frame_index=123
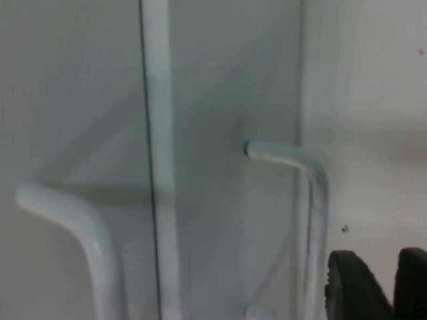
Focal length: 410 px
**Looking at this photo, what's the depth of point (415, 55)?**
16 centimetres

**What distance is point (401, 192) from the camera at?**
17 centimetres

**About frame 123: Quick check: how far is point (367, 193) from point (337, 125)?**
3 centimetres

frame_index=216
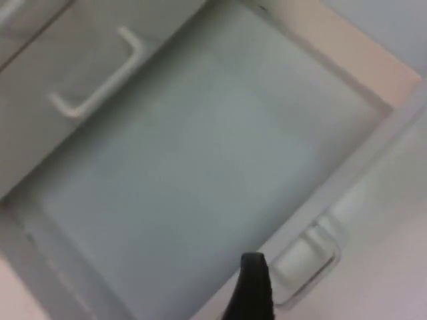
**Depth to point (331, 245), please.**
32 centimetres

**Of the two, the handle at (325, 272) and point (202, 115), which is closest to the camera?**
the handle at (325, 272)

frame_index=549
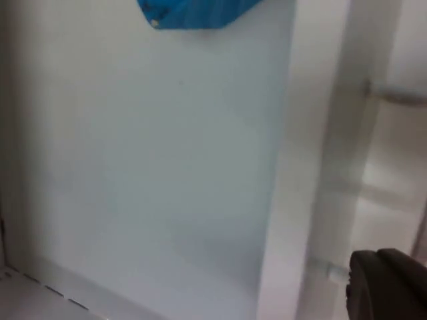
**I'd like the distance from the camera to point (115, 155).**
25 centimetres

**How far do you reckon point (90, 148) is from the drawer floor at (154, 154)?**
5 centimetres

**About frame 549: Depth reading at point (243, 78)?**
18 centimetres

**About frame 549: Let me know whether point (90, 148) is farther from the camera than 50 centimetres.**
no

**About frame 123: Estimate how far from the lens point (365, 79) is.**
17 centimetres

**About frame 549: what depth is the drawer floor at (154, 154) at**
23 centimetres

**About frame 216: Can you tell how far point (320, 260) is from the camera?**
32 centimetres

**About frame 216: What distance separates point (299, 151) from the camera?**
36 centimetres

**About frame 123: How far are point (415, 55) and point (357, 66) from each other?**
2 centimetres

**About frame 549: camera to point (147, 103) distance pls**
22 centimetres

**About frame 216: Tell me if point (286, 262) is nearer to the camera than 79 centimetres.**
yes

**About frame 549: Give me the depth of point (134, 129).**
24 centimetres

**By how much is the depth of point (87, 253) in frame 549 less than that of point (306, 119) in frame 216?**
8 centimetres

